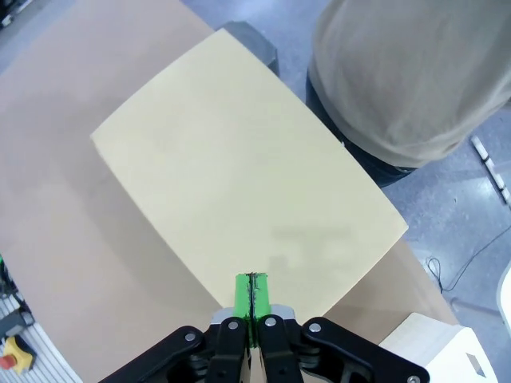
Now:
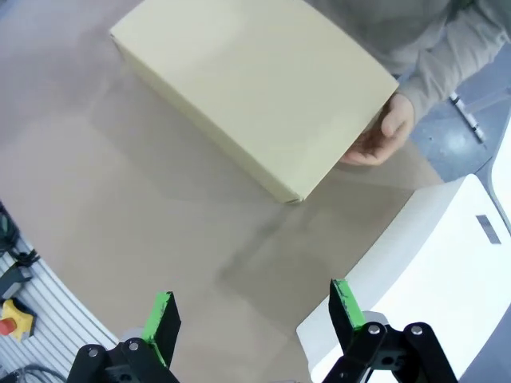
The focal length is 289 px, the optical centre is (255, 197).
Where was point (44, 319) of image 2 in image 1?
[43, 359]
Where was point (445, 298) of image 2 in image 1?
out of view
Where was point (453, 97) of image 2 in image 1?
[484, 156]
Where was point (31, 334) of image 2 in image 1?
[30, 369]
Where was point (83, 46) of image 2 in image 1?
[80, 119]
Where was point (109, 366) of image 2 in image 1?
on the gripper
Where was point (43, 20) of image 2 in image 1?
[45, 76]
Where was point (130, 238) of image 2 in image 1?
[118, 329]
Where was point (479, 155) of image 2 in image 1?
[503, 217]
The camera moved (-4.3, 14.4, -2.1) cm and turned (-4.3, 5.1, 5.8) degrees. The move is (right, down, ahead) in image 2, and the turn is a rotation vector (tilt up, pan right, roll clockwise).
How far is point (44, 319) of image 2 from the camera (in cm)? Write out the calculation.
In image 1: (43, 359)
Lens distortion: too large to triangulate
Estimated depth ≈ 51.4 cm
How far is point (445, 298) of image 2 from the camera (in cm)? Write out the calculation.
In image 1: out of view, so can't triangulate
Estimated depth ≈ 33.9 cm
